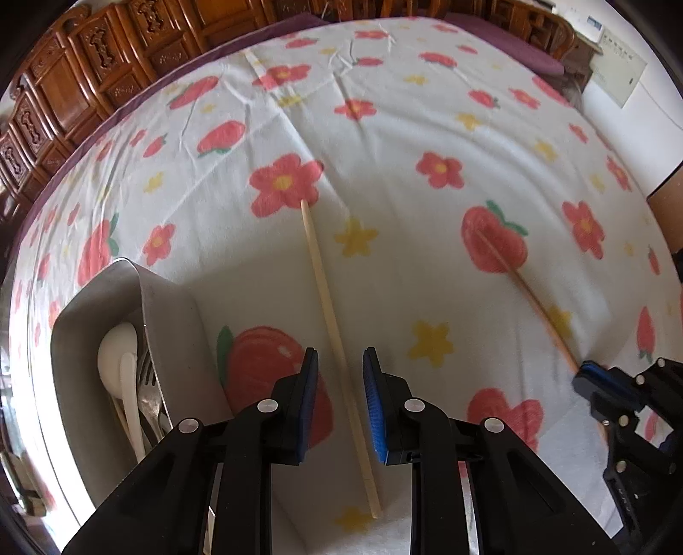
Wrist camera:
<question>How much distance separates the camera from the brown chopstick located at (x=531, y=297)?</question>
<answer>13.1 cm</answer>
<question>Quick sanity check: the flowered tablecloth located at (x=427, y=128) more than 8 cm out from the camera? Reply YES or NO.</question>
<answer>YES</answer>
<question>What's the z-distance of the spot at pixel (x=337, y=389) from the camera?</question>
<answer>12.8 cm</answer>
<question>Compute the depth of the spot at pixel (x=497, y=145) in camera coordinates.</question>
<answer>16.6 cm</answer>
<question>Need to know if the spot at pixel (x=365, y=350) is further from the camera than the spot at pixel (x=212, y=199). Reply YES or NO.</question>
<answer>NO</answer>
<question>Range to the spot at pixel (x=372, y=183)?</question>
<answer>16.1 cm</answer>
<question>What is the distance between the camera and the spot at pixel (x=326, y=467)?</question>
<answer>11.6 cm</answer>
